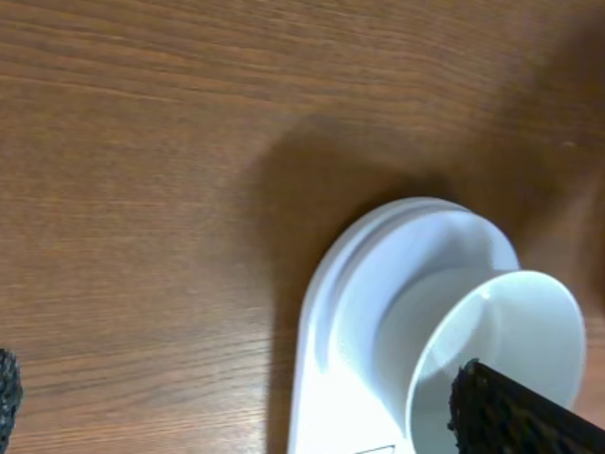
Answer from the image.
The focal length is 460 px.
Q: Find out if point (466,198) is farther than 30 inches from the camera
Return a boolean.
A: False
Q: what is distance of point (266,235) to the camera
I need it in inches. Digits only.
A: 10.5
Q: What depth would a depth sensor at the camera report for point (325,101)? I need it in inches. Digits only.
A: 10.6
